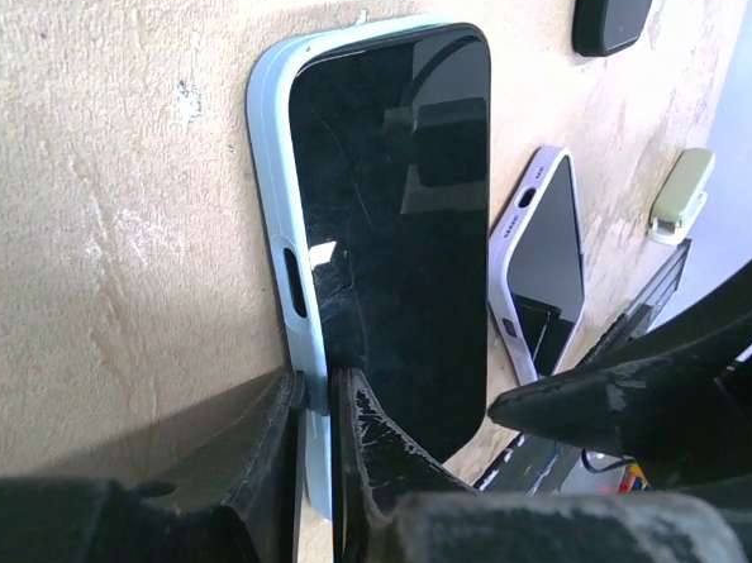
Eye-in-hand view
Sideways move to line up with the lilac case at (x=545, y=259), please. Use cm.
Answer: Best guess: 10.1 cm to the right.
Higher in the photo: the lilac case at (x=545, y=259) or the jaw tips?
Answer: In the photo, the lilac case at (x=545, y=259) appears higher than the jaw tips.
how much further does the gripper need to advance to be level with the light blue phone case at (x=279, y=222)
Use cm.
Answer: Something like 1.4 cm.
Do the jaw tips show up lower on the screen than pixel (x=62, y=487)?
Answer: No.
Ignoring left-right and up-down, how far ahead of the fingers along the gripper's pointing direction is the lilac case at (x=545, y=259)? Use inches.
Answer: Close to 4.1 in.
